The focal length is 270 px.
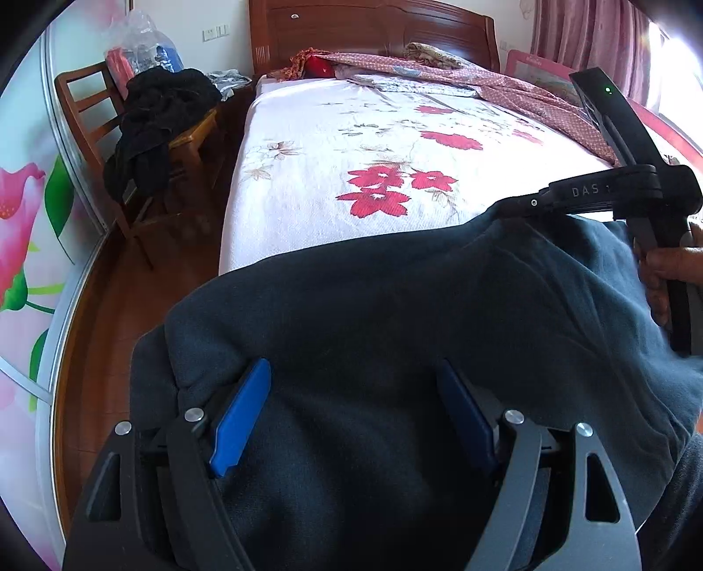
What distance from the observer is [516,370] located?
108 millimetres

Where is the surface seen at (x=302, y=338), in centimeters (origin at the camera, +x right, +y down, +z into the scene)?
(-2.1, 1.9, 11.6)

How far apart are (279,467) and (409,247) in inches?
5.00

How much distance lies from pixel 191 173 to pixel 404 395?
81.0 centimetres

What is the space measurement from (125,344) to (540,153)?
127.6 centimetres

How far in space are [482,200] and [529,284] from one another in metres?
0.132

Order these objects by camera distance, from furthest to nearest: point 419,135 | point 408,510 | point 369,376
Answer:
point 419,135, point 369,376, point 408,510

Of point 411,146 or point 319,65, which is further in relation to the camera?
point 319,65

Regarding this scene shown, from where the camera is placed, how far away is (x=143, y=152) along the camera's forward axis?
49.1cm

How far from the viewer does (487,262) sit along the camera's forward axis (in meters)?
0.147

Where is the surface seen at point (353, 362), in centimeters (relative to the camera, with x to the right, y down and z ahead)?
(0.1, 2.9, 11.4)

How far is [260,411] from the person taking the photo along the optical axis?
96 mm

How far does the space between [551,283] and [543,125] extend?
92.1 cm

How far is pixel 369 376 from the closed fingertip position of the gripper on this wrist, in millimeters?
21

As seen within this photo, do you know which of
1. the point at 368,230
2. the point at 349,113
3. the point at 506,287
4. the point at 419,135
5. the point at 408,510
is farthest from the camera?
the point at 349,113

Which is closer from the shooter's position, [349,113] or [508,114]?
[349,113]

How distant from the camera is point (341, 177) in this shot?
0.824ft

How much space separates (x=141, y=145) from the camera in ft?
1.575

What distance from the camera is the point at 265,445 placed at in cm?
8.7

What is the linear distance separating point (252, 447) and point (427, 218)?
19.8 centimetres

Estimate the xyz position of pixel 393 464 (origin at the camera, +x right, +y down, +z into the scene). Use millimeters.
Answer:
(16, 62, 85)

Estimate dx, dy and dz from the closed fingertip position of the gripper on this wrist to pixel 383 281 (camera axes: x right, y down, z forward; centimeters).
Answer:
(1.6, -4.2, 0.5)

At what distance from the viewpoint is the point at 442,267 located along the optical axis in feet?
0.469

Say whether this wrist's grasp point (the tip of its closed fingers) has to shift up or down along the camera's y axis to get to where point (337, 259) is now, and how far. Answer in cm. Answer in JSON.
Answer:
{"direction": "up", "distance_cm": 5.3}

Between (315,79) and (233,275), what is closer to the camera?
(233,275)

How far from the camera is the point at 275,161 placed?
0.282 m

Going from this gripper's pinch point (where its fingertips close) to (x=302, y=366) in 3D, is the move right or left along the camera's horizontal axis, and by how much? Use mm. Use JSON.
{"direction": "left", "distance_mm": 21}
